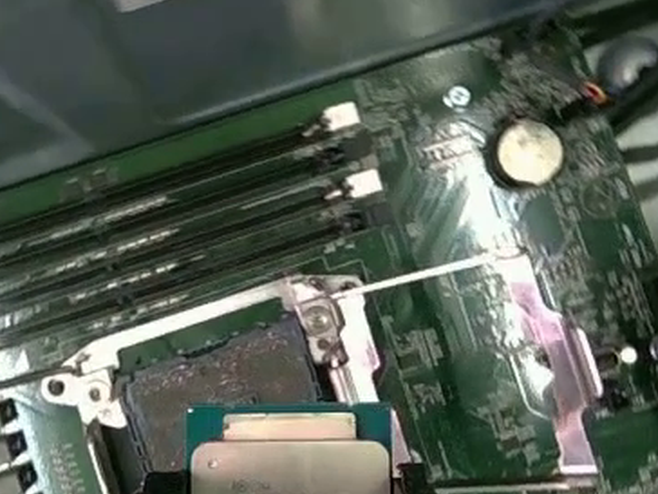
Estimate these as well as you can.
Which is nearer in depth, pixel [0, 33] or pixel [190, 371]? pixel [0, 33]
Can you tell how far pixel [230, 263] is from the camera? roughly 21.7 centimetres
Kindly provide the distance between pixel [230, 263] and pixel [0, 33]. roughly 11.8 centimetres
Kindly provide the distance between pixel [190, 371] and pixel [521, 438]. roughly 10.4 centimetres
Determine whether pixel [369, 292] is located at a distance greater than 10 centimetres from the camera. yes
